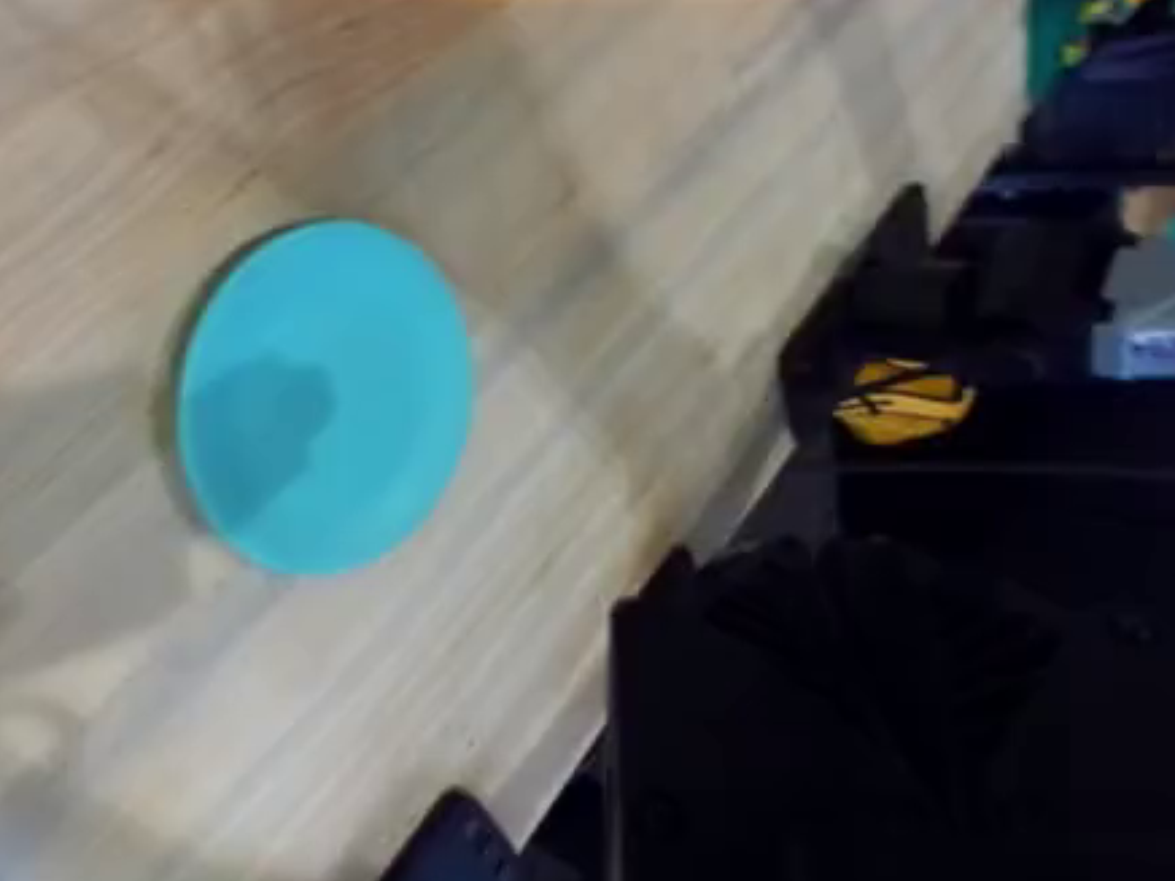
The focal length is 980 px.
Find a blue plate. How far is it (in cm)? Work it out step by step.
Position in the image: (330, 378)
Opposite edges: (326, 222), (326, 572)
Span in the image = 572 - 222 = 350 px
True span: about 11.5 cm
Distance from the camera = focal length * true span / span in the image = 980 * 11.5 / 350 = 32.2 cm
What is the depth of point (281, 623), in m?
0.332
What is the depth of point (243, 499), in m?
0.305
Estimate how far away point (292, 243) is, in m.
0.299
